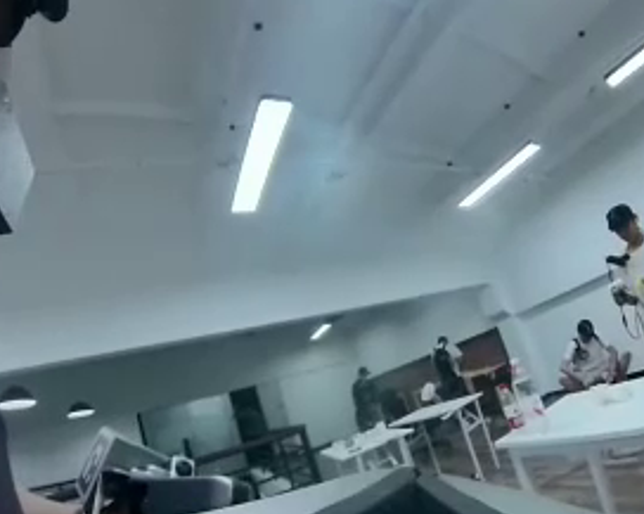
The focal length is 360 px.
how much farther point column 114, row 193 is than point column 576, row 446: 3.4m.
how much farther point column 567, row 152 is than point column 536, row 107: 0.8m.
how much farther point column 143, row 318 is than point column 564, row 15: 1.4m.
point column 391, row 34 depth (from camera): 3.1m.
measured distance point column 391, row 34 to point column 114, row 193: 3.7m.
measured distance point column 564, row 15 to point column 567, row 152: 2.4m.
